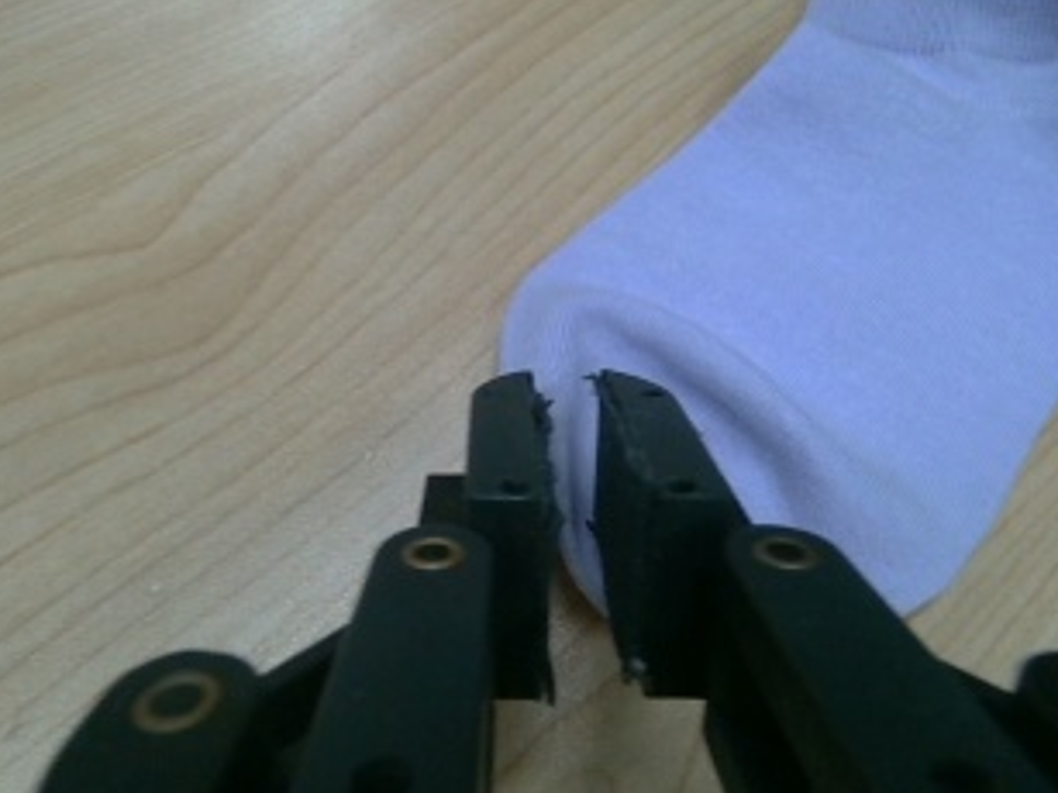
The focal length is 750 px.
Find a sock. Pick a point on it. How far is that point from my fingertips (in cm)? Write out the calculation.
Where the fingertips would meet: at (557, 436), depth ≈ 11.2 cm
Sock: at (863, 270), depth ≈ 12.5 cm
Forward = object depth - fingertip depth = 12.5 - 11.2 = 1.3 cm
Right of the fingertips ≈ 5.3 cm
Down from the fingertips ≈ -2.7 cm
Distance = sqrt(forward^2 + right^2 + down^2) = sqrt(1.3^2 + 5.3^2 + (-2.7)^2) = 6.1 cm
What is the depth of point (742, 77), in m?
0.162
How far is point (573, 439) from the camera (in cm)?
9.9
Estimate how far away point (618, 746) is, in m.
0.100
